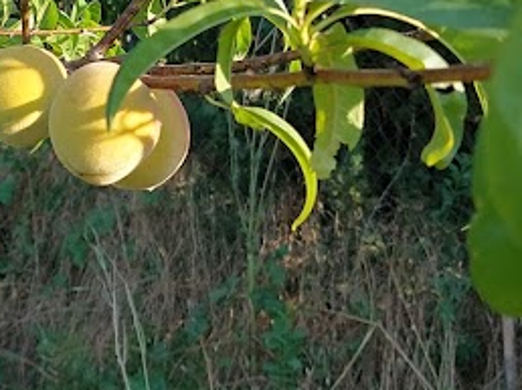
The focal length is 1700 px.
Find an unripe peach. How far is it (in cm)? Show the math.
Location: (94, 128)
Opposite edges: (88, 63), (114, 182)
Apparent span = √((114 - 88)² + (182 - 63)²) = 122 px
Real span ≈ 5.6 cm
Depth = focal length · real span / apparent span = 1700 · 5.6 / 122 = 78.0 cm
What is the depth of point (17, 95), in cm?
81.5
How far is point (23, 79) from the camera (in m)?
0.817
